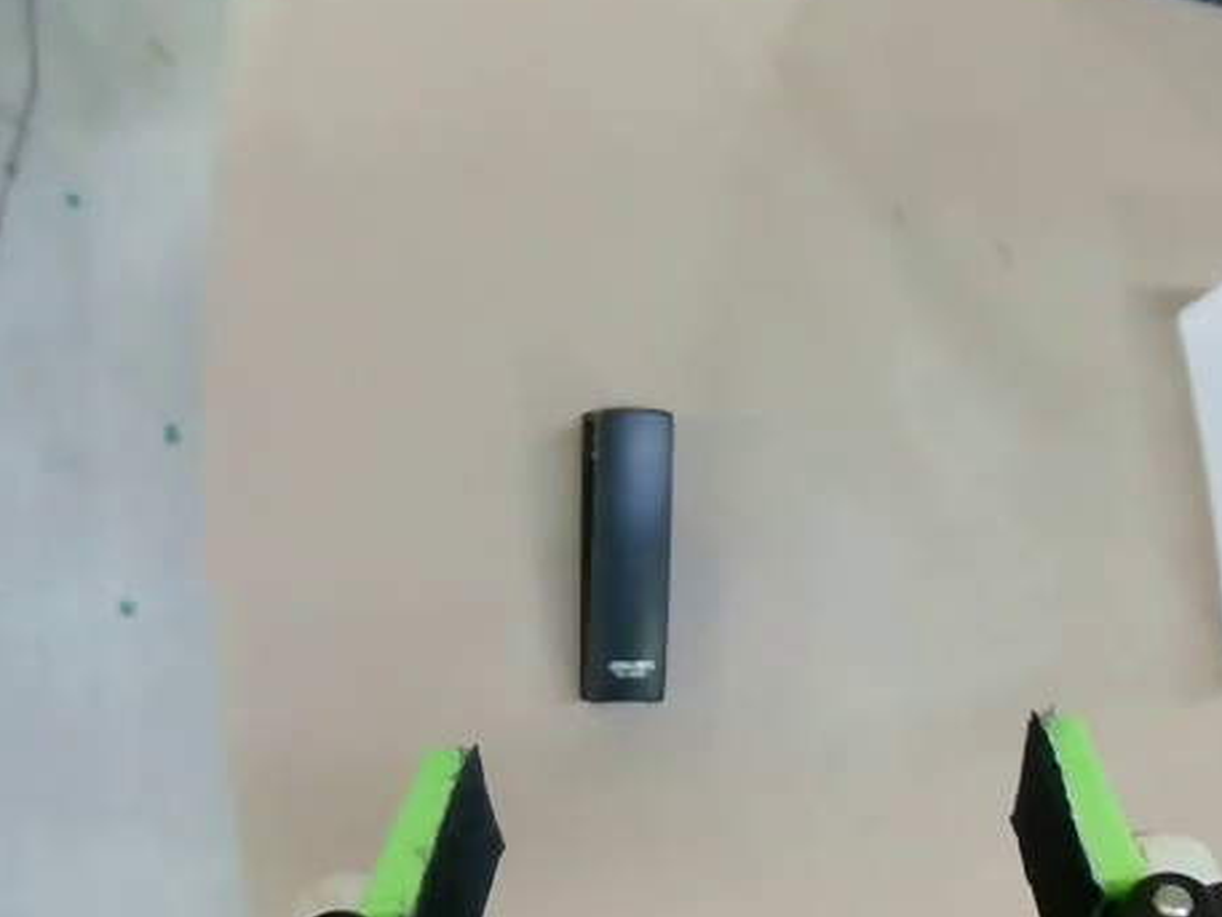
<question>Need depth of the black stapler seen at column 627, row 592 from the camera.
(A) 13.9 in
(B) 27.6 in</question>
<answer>(A)</answer>
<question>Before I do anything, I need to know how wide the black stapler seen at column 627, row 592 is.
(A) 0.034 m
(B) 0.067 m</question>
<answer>(A)</answer>
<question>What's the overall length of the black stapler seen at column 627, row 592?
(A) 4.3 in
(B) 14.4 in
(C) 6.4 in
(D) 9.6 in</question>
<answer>(A)</answer>
